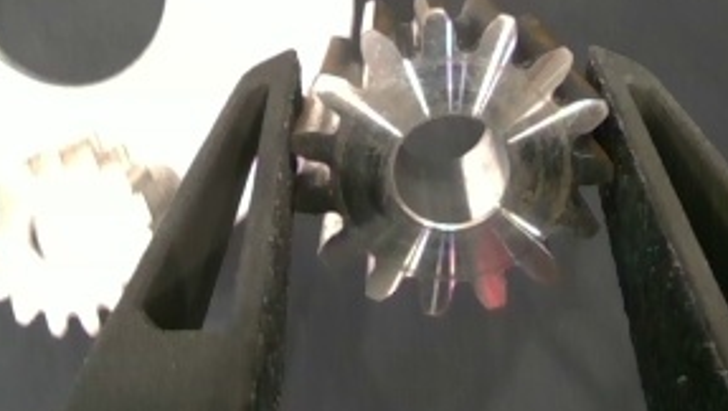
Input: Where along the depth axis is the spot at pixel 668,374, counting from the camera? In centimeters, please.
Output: 8.9
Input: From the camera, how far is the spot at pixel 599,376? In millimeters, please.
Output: 235
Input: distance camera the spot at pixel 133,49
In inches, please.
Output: 8.1
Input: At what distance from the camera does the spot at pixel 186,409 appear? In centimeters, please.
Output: 7.1
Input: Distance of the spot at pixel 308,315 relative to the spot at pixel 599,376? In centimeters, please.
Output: 8.3
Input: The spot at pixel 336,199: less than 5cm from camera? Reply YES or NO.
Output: NO
